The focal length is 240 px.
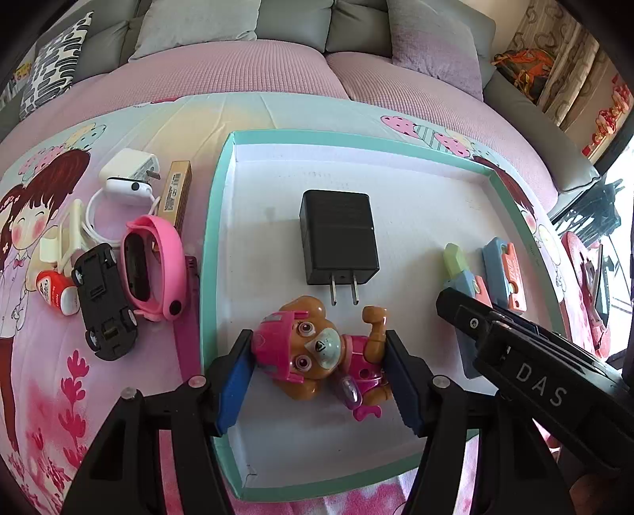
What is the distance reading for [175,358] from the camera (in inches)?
4.53

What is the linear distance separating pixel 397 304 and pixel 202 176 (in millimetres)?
177

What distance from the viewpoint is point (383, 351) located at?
0.102 meters

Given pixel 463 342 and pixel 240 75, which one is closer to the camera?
pixel 463 342

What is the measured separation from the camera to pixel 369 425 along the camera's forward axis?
11.5 centimetres

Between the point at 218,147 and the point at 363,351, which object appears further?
the point at 218,147

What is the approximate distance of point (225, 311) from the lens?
128 mm

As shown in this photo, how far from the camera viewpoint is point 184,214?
154 millimetres

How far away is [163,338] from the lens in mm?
118

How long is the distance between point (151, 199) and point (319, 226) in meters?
0.119

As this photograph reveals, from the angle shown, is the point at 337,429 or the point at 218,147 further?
the point at 218,147

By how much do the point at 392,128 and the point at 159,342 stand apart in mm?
320

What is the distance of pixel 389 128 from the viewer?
0.834 ft

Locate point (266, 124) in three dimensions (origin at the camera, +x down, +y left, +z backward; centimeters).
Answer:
(-15.3, 5.1, -21.4)

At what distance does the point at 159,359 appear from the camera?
4.42 inches

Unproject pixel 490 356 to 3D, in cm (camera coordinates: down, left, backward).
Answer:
(3.3, -6.9, -7.4)

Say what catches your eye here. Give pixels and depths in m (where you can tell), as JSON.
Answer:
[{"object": "pink wristband", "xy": [155, 261], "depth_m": 0.138}, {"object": "yellow box", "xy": [174, 194], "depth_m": 0.141}, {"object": "red-capped tube", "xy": [55, 291]}, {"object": "teal-rimmed white tray", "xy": [222, 190], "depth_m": 0.141}, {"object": "black toy car", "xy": [105, 300]}, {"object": "black charger", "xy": [337, 237], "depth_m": 0.131}]

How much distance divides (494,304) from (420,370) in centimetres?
12.1
